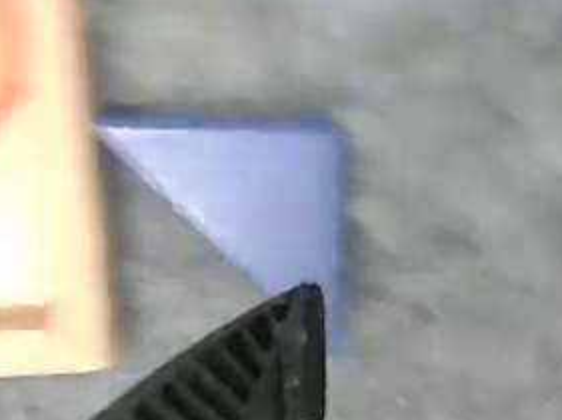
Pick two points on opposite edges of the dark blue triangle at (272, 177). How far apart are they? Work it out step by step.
Real span ≈ 3.4 cm
Endpoints: (214, 242), (327, 118)
Span in the image = √((327 - 214)² + (242 - 118)²) = 168 px
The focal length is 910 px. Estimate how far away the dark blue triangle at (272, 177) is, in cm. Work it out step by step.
Distance from the camera = focal length · real span / span in the image = 910 · 3.4 / 168 = 18.4 cm
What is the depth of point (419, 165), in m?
0.188
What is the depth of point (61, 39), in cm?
17.1
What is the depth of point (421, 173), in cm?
18.8
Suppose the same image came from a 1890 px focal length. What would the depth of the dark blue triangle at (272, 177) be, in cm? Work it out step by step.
Distance from the camera = focal length · real span / span in the image = 1890 · 3.4 / 168 = 38.2 cm
